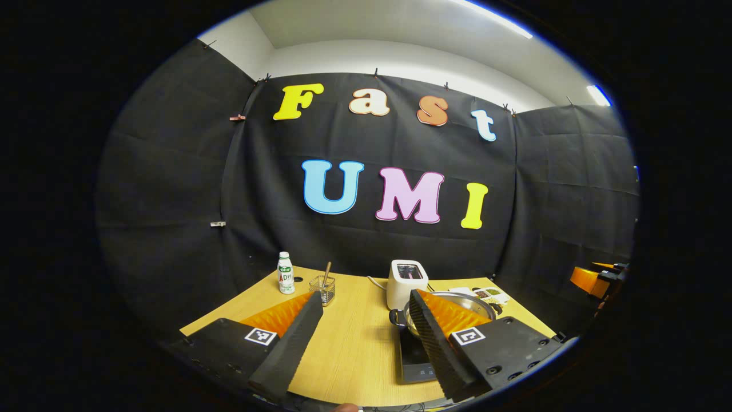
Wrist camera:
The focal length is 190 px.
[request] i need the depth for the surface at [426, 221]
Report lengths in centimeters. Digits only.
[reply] 99.8
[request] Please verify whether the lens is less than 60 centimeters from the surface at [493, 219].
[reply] no
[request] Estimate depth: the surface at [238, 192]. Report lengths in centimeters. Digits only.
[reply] 88.2
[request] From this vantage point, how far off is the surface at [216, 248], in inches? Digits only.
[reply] 30.7
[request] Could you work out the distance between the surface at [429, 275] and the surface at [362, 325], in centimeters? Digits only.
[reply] 63.8
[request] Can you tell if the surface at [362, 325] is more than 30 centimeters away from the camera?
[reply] yes
